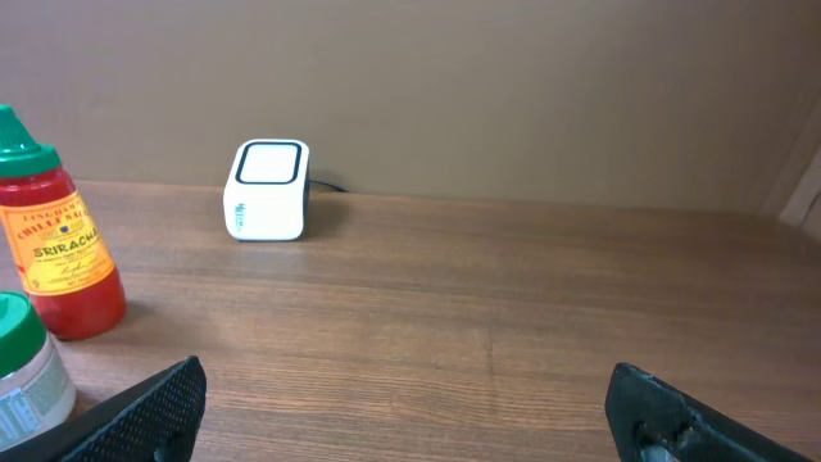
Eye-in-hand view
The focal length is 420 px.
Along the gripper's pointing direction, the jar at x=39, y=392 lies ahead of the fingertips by 10.7 cm.
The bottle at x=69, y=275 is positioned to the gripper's left.
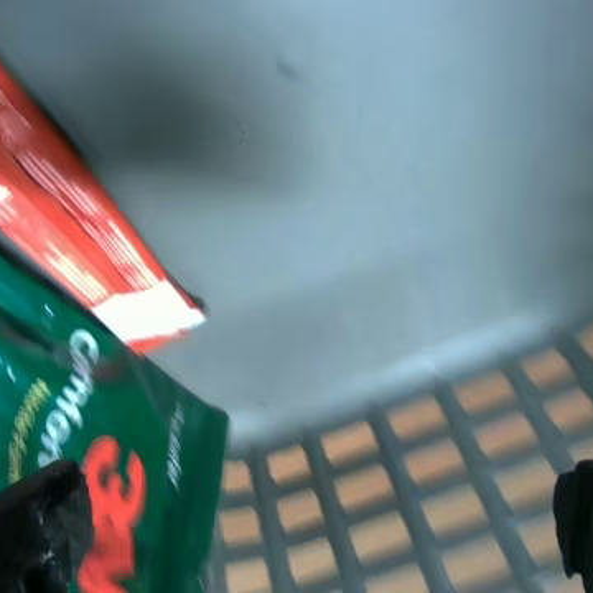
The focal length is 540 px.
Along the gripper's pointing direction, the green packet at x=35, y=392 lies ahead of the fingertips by 4.4 cm.
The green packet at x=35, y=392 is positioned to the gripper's left.
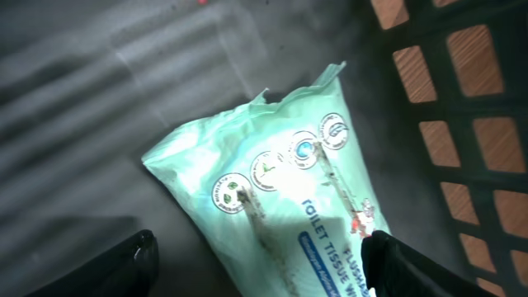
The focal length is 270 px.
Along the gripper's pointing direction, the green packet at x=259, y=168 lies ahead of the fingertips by 1.3 cm.
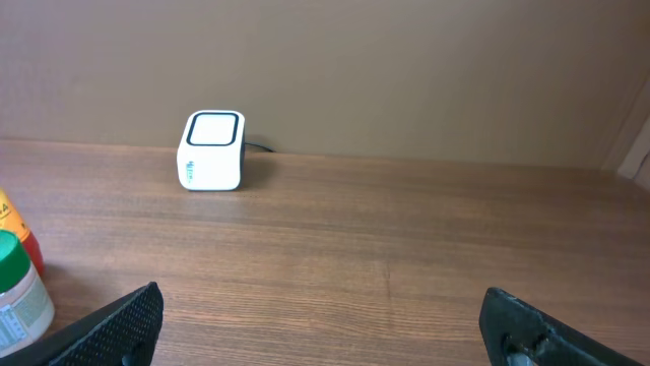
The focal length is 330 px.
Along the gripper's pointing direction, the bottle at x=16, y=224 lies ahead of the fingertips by 17.7 cm.
